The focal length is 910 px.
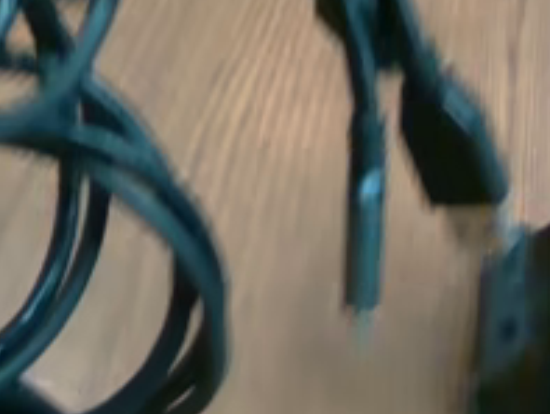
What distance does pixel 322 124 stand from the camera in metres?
0.670

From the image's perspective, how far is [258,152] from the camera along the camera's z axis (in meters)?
0.638

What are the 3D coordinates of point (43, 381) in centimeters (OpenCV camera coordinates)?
(-12.8, 9.6, 48.6)

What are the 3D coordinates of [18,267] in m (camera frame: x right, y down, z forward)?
(-0.155, 0.036, 0.529)

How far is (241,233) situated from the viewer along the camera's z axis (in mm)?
589

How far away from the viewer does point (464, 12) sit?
0.797m

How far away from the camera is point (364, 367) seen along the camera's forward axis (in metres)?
0.549

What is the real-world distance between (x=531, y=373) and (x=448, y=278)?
169mm

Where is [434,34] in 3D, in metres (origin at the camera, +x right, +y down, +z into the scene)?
(0.121, -0.138, 0.768)

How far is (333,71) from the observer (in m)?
0.712

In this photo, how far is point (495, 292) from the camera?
579 millimetres

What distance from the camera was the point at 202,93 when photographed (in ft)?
2.172

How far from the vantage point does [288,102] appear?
677 mm
